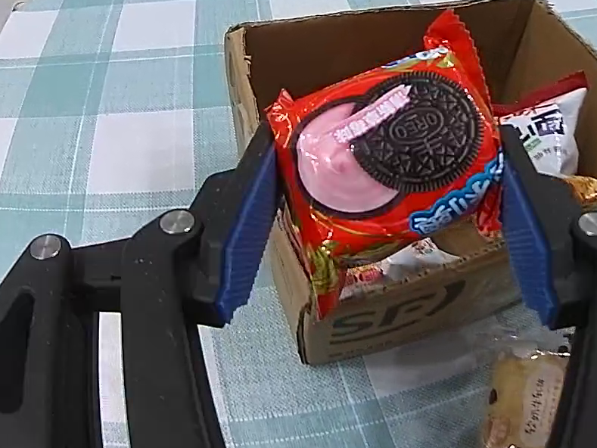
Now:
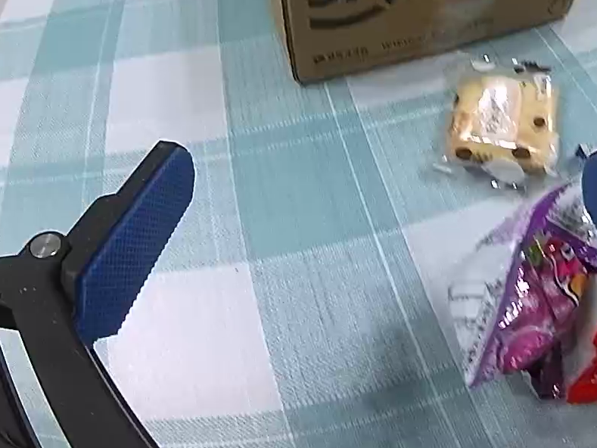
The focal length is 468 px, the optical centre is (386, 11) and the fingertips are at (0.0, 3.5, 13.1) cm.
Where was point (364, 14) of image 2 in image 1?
[397, 327]
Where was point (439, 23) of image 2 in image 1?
[477, 308]
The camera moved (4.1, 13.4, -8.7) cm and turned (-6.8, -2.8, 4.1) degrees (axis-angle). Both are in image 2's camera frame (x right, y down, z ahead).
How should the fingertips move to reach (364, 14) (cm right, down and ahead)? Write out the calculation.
Same point in image 1: (397, 327)
Lens distortion: too large to triangulate
Estimated depth ≈ 30.4 cm
Right of the camera = (x − centre x) × depth / focal length = (364 − 386) × 30.4 / 468 = -1.4 cm
Down from the camera = (y − centre y) × depth / focal length = (14 − 11) × 30.4 / 468 = 0.2 cm
From the fingertips = (right, down, depth) − fingertips = (-1.4, 0.2, 30.4) − (0.0, 3.5, 13.1) = (-1.4, -3.3, 17.3) cm
If I closed now, would that point be between the fingertips? no
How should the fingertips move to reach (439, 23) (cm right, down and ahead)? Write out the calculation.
Same point in image 1: (477, 308)
Lens distortion: too large to triangulate
Estimated depth ≈ 33.5 cm
Right of the camera = (x − centre x) × depth / focal length = (439 − 386) × 33.5 / 468 = 3.8 cm
Down from the camera = (y − centre y) × depth / focal length = (23 − 11) × 33.5 / 468 = 0.9 cm
From the fingertips = (right, down, depth) − fingertips = (3.8, 0.9, 33.5) − (0.0, 3.5, 13.1) = (3.8, -2.6, 20.4) cm
If I closed now, would that point be between the fingertips? no
